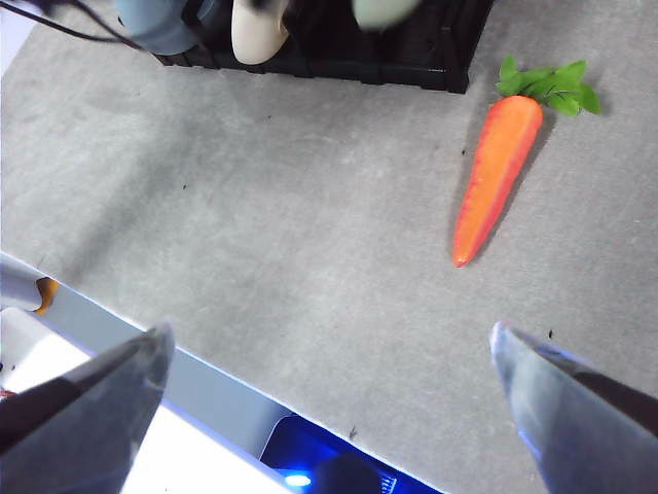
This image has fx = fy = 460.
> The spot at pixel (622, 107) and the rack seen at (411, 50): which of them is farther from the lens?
the rack seen at (411, 50)
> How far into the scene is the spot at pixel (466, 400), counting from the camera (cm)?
approx. 33.4 centimeters
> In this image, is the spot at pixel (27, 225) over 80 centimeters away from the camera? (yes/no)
no
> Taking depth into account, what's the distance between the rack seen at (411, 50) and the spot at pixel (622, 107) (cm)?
approx. 19.1 centimeters
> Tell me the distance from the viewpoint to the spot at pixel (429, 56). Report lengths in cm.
approx. 42.6 centimeters
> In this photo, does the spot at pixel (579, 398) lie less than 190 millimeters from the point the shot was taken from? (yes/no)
yes
